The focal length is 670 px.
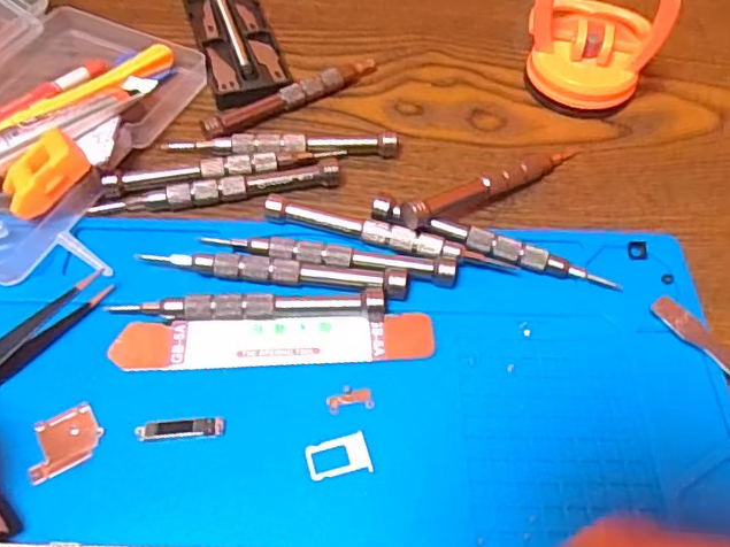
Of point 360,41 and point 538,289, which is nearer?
point 538,289

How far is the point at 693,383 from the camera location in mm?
248

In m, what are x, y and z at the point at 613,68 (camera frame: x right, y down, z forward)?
(0.123, -0.102, 0.333)

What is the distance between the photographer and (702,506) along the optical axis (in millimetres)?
221

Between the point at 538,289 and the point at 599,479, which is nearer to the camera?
the point at 599,479

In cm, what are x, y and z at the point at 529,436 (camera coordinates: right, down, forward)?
(5.8, 5.7, 23.5)

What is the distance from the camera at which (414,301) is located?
0.261 metres

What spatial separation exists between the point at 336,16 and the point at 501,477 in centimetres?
26.4

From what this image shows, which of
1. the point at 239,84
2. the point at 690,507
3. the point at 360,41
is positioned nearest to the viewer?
the point at 690,507

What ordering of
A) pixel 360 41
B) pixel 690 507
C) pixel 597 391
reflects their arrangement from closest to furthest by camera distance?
1. pixel 690 507
2. pixel 597 391
3. pixel 360 41

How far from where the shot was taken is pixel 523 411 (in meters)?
0.240

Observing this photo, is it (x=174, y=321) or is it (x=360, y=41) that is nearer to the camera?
(x=174, y=321)

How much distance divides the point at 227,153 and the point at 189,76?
59 mm

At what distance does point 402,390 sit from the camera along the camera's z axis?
243 mm

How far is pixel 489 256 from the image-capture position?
27.1 centimetres

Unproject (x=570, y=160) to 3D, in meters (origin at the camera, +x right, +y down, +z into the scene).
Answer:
(0.097, -0.053, 0.315)

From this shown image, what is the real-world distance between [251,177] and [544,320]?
0.446 feet

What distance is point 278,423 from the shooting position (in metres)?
0.232

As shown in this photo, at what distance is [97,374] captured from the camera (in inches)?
9.38

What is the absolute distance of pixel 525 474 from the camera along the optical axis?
22.6 centimetres

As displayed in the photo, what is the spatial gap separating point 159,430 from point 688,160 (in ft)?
0.865

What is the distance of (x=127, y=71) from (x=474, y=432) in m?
0.233

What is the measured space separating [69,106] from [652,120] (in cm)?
27.9
